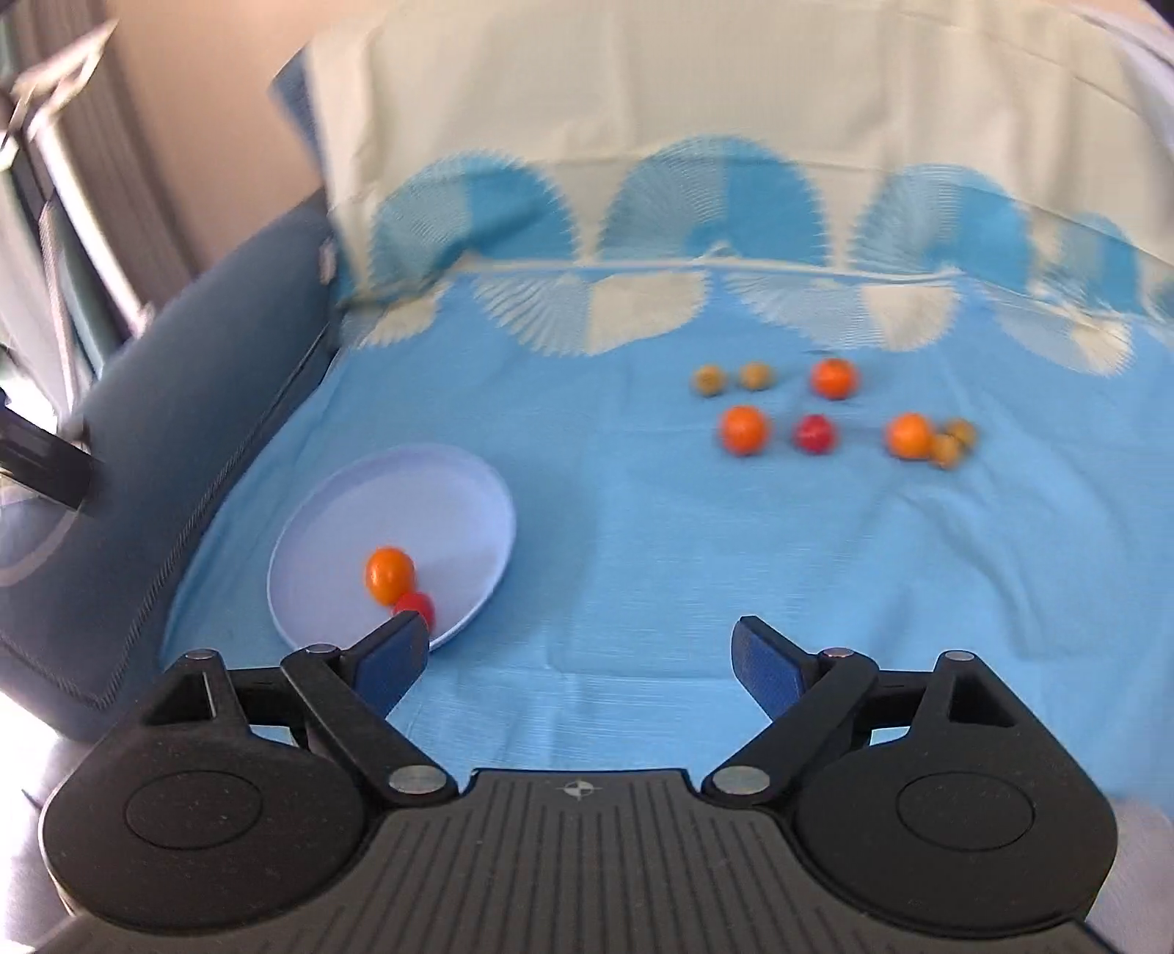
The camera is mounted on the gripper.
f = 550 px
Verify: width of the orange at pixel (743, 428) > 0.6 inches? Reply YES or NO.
YES.
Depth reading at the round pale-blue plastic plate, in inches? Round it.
16
